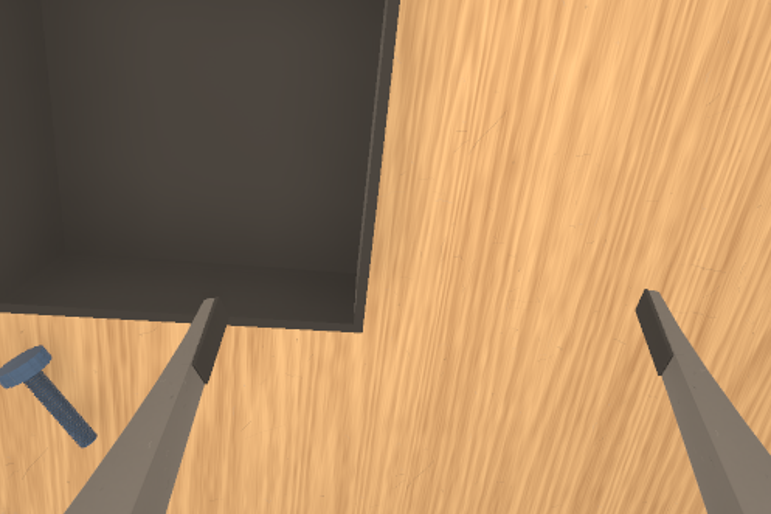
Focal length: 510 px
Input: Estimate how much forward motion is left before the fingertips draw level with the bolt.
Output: Around 3.4cm.
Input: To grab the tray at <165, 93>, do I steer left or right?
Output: Left.
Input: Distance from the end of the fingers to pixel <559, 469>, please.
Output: Around 22.2cm.
